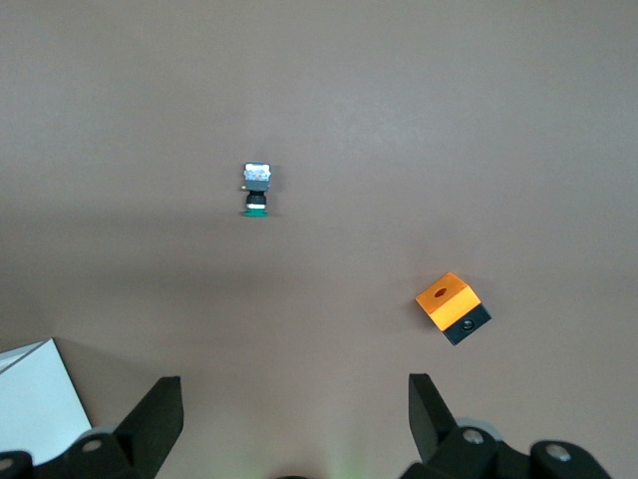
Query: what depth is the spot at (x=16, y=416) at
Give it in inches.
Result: 20.0 inches.
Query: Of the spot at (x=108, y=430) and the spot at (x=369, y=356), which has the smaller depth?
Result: The spot at (x=108, y=430).
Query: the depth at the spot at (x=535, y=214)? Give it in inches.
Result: 23.9 inches.
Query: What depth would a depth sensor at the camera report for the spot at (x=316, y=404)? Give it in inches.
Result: 26.1 inches.
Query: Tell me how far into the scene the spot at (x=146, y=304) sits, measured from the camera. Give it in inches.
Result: 24.2 inches.
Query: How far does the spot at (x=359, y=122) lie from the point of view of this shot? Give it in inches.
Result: 22.4 inches.
